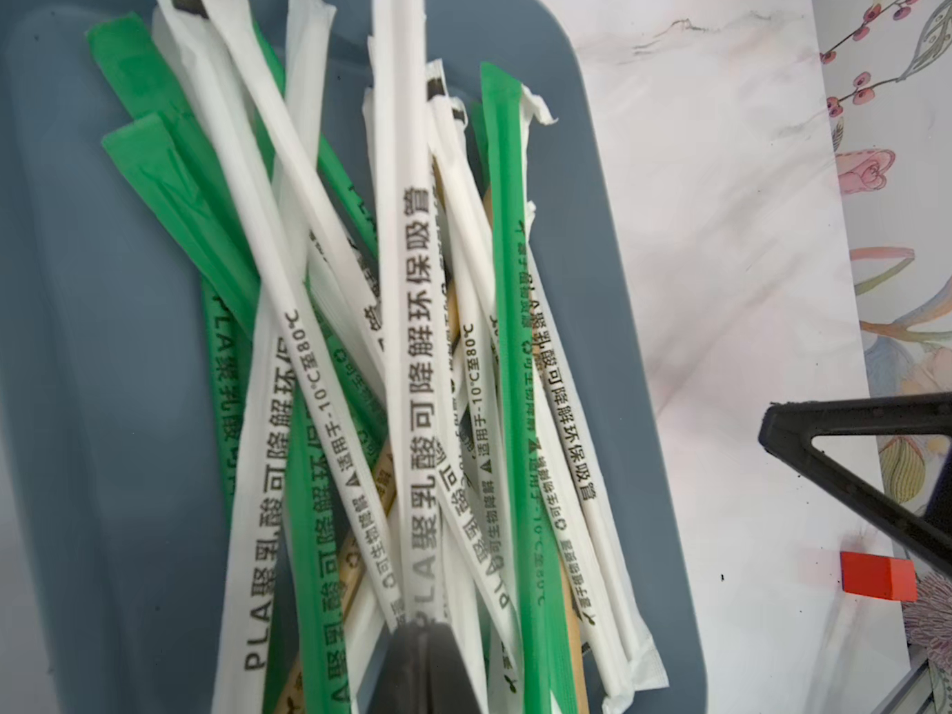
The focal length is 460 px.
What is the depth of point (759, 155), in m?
0.378
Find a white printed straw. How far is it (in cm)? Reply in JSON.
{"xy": [414, 345], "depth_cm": 12.7}
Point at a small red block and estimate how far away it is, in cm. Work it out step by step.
Pixel: (877, 575)
Edge pixels: (841, 571), (916, 582)
Span in pixels = sqrt((916 - 841)^2 + (582 - 571)^2) = 76 px
True span: about 5.9 cm
Depth = focal length * true span / span in pixels = 460 * 5.9 / 76 = 35.7 cm
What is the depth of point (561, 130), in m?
0.182
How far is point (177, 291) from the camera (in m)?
0.130
